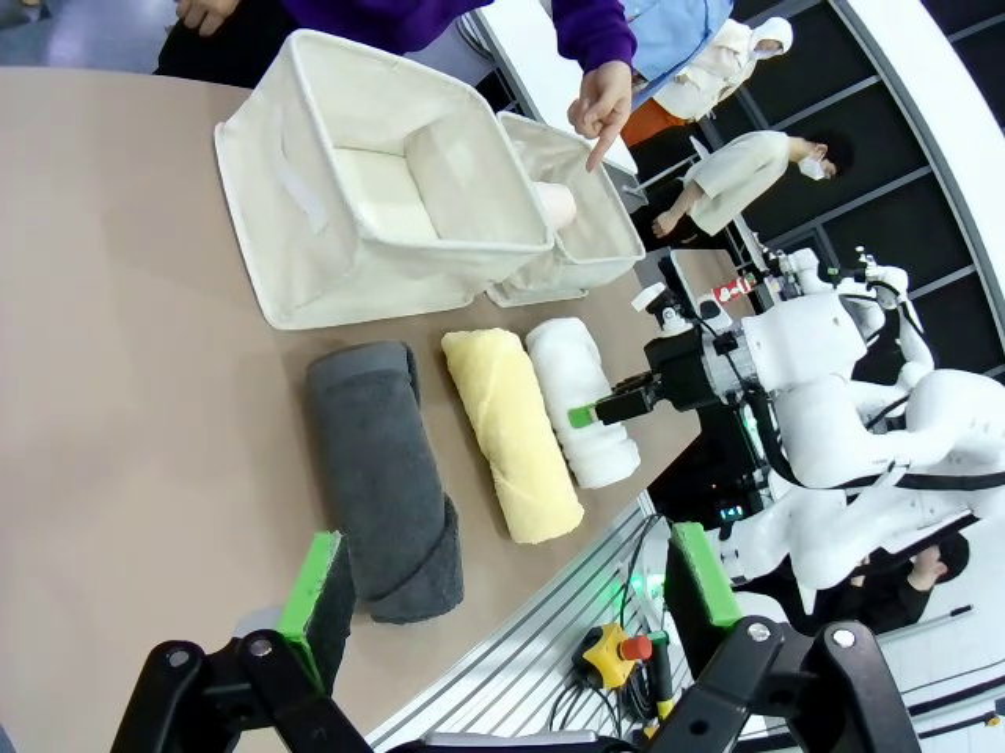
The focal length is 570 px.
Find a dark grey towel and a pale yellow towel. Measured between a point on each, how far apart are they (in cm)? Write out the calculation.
Dark grey towel: at (396, 516), depth ≈ 38.3 cm
Pale yellow towel: at (490, 364), depth ≈ 54.7 cm
Offset across the image ≈ 12.7 cm
Depth offset = 54.7 − 38.3 = 16.4 cm
Distance = √(offset across the image² + depth offset²) = √(12.7² + 16.4²) = 20.7 cm
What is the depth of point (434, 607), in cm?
37.7
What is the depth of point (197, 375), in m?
0.369
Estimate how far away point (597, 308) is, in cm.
93.7
